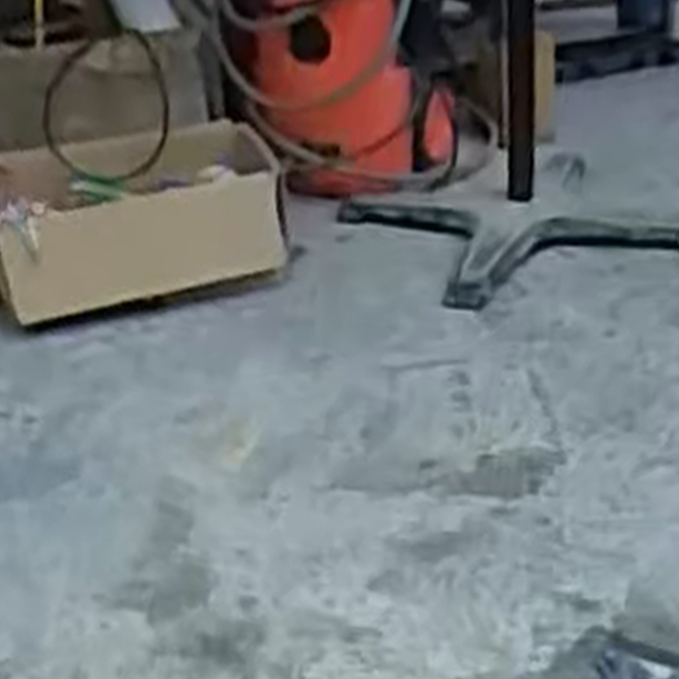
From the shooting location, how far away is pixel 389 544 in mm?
1422

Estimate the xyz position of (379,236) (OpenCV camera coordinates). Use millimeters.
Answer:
(54, -135, 2040)

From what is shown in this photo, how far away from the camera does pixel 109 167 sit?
6.827 ft

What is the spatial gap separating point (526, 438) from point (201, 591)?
40.4 centimetres

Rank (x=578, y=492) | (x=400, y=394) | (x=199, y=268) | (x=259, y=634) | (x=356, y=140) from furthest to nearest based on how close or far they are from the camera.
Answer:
(x=356, y=140) > (x=199, y=268) > (x=400, y=394) > (x=578, y=492) > (x=259, y=634)

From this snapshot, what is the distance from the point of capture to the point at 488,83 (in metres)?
2.608

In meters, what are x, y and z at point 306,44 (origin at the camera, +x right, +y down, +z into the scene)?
(-0.043, -0.399, 2.129)

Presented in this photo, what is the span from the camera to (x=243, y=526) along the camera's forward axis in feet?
4.786

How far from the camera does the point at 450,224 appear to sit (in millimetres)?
2010

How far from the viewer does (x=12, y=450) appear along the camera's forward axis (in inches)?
63.53

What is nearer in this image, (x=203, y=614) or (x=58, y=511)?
(x=203, y=614)

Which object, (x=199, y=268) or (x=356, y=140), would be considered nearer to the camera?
(x=199, y=268)

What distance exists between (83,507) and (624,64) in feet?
4.703

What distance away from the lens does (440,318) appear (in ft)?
6.123

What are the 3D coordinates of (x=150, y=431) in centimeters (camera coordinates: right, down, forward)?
(-19.8, 9.7, 162.0)

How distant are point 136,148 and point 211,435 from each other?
1.799ft

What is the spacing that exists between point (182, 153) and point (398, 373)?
21.13 inches

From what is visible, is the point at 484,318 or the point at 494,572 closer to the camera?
the point at 494,572

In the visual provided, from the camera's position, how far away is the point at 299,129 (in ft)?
7.375

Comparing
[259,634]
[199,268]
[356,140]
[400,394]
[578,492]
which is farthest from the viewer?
[356,140]

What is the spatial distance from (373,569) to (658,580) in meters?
0.256

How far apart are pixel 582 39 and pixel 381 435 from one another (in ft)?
4.746

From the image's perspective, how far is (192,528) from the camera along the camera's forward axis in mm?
1478
